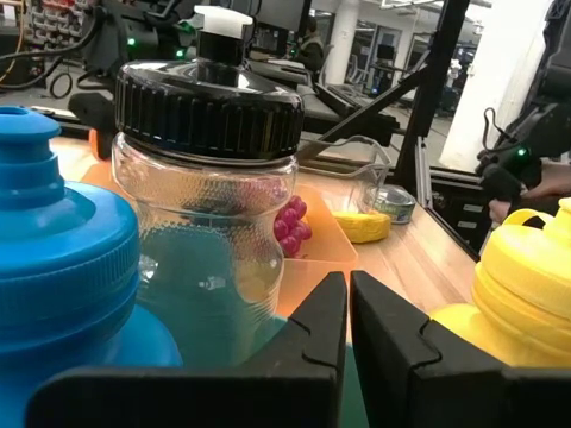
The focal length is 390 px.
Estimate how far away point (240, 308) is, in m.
0.160
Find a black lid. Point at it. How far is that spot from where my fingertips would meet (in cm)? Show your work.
Where the fingertips would meet: pixel (349, 285), depth ~ 11.0 cm
Black lid: pixel (198, 107), depth ~ 11.8 cm
Ahead = object depth - fingertip depth = 11.8 - 11.0 = 0.8 cm
Right of the fingertips ~ -4.6 cm
Down from the fingertips ~ -5.3 cm
Distance = sqrt(ahead**2 + right**2 + down**2) = sqrt(0.8**2 + (-4.6)**2 + (-5.3)**2) = 7.1 cm
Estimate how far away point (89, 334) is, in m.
0.088
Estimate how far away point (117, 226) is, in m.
0.091
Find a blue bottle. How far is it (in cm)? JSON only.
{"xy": [37, 315], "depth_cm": 7.7}
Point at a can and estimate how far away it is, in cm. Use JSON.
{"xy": [394, 203], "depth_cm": 61.6}
